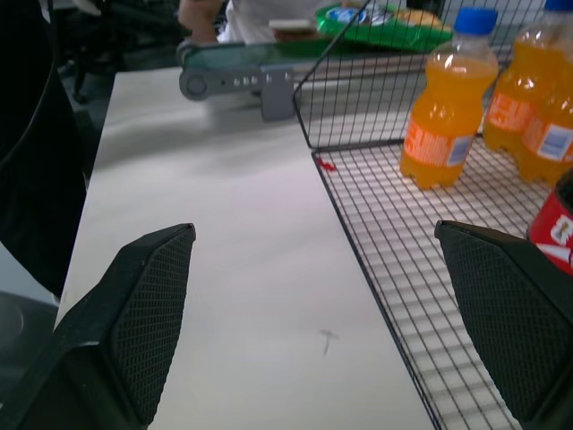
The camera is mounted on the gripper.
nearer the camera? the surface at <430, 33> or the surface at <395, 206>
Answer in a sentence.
The surface at <395, 206> is closer.

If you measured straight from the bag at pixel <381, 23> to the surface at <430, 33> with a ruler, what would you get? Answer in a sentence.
It comes to 6.8 cm.

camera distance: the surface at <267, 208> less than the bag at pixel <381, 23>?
Yes

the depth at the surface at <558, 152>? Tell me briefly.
34.4 cm or so.

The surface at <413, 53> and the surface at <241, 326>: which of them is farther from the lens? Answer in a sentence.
The surface at <413, 53> is further.

